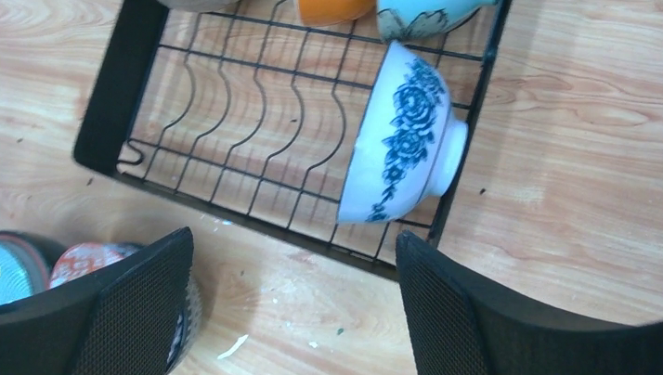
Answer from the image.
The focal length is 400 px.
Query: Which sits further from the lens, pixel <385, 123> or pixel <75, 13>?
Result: Pixel <75, 13>
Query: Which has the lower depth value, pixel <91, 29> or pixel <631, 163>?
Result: Pixel <631, 163>
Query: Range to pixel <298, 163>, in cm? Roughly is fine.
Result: About 34 centimeters
